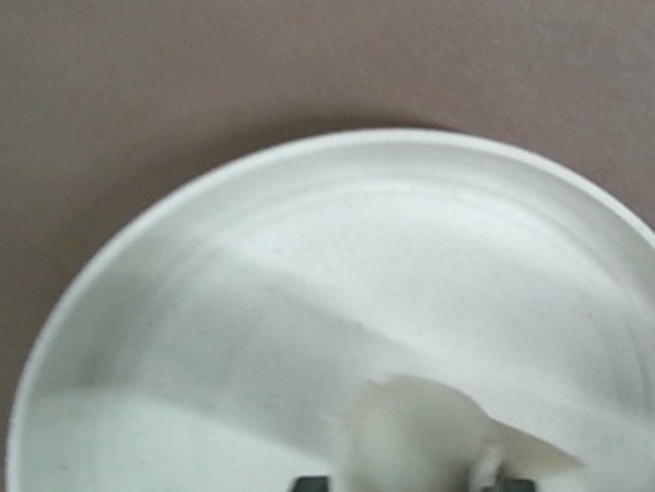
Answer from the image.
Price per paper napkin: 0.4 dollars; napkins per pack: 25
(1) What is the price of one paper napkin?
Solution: One paper napkin costs 0.4 dollars.
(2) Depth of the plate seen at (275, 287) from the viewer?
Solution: 8.6 inches.
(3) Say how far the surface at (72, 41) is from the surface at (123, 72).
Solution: 0.5 inches.
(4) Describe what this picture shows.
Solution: A close view of a round white plate on a brownish surface, with a pale rounded object and two dark gripper tips at the bottom edge.
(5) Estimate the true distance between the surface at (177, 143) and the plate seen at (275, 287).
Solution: 1.8 inches.
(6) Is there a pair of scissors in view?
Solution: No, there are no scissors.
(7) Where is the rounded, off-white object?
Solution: The rounded, off-white object is on the white plate.
